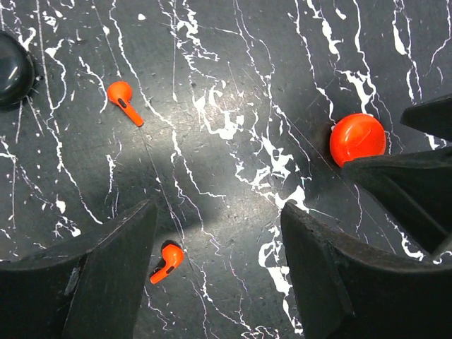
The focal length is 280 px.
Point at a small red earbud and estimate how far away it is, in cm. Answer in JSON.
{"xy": [171, 252], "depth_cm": 20.4}
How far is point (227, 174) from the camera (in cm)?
22.1
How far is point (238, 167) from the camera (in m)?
0.223
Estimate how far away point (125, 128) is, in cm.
20.1
